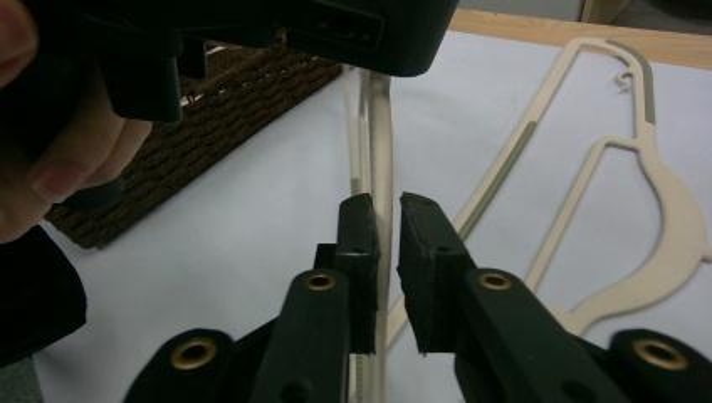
point x=316, y=62 vs point x=677, y=88 farther	point x=316, y=62
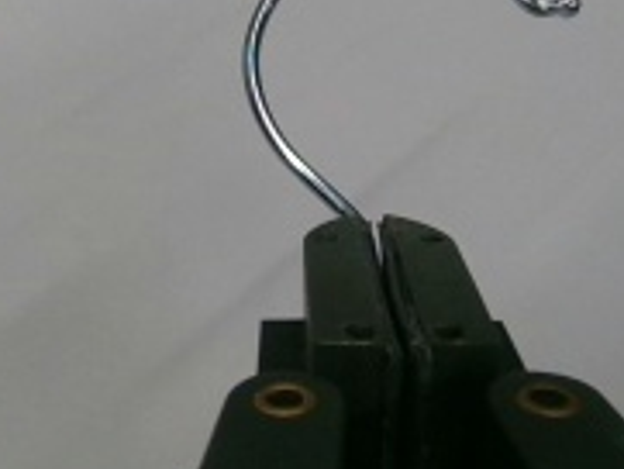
point x=180, y=270 vs point x=601, y=98 farther	point x=601, y=98
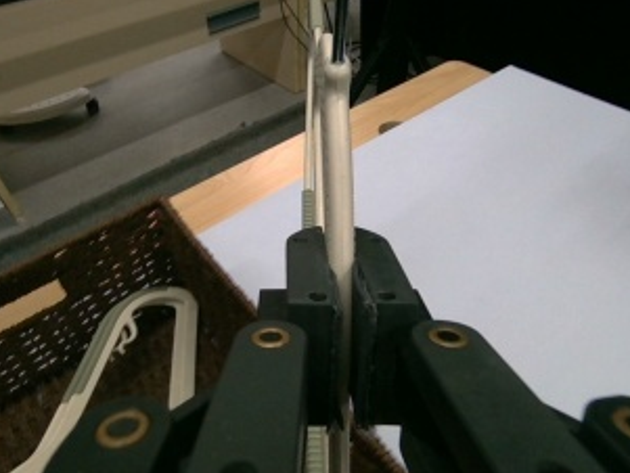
point x=287, y=91 vs point x=19, y=394 farther	point x=287, y=91
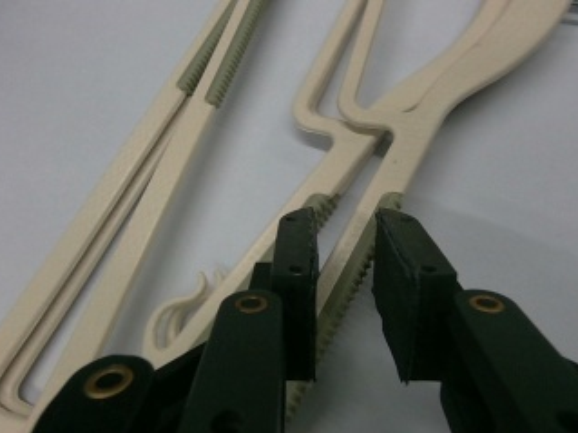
point x=430, y=305 vs point x=549, y=185 farther	point x=549, y=185
